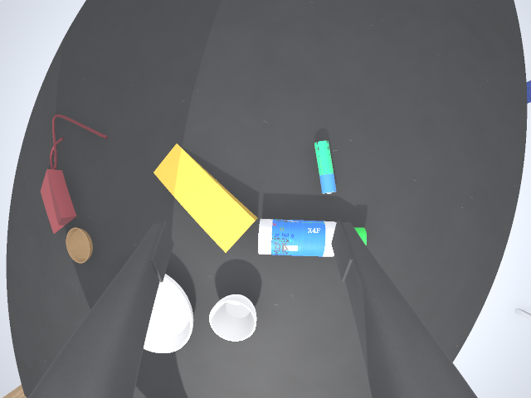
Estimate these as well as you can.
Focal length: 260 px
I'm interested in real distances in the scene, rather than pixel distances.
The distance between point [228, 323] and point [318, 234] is 17 cm.
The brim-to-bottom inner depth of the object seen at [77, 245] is 1 cm.
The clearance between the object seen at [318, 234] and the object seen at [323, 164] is 3 cm.
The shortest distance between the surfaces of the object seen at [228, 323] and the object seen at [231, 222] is 6 cm.
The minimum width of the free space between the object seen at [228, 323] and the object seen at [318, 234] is 6 cm.
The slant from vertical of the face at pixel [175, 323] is 90°.
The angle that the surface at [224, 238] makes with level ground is 12°.
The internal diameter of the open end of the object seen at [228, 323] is 5 cm.
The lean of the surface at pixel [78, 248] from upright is 90°.
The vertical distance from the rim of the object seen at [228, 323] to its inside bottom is 4 cm.
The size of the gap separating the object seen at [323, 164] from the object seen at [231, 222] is 9 cm.
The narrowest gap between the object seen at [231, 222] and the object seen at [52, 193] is 17 cm.
